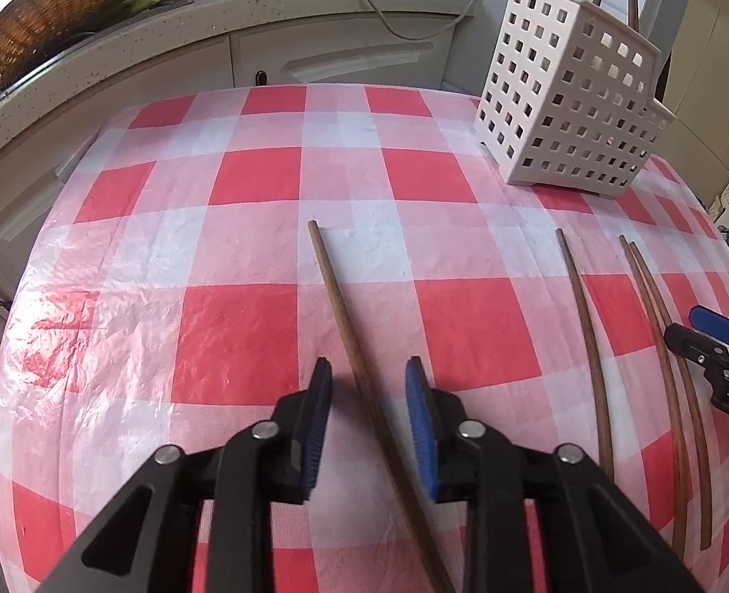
> From this vantage point, how far off is the surface at (425, 69)?
(A) 249 millimetres
(B) 530 millimetres
(C) 117 millimetres
(B) 530 millimetres
> What's farther from the viewpoint: the surface at (546, 404) or the surface at (623, 212)?
(A) the surface at (623, 212)
(B) the surface at (546, 404)
(A) the surface at (623, 212)
> How far away does the surface at (557, 324) sit from the point where this was shot?
(A) 341 millimetres
(B) 158 millimetres
(C) 737 millimetres
(B) 158 millimetres
